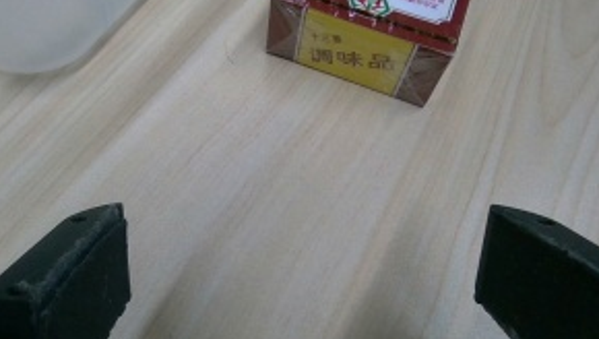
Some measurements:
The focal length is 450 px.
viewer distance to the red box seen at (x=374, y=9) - 5.8 in.
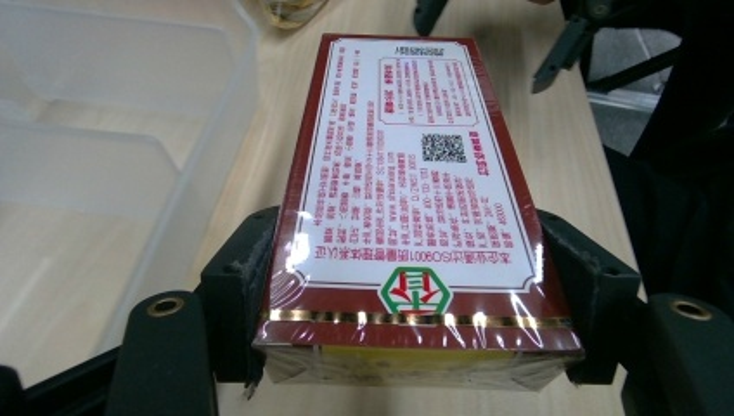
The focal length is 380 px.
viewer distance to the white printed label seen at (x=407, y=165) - 3.7 in.
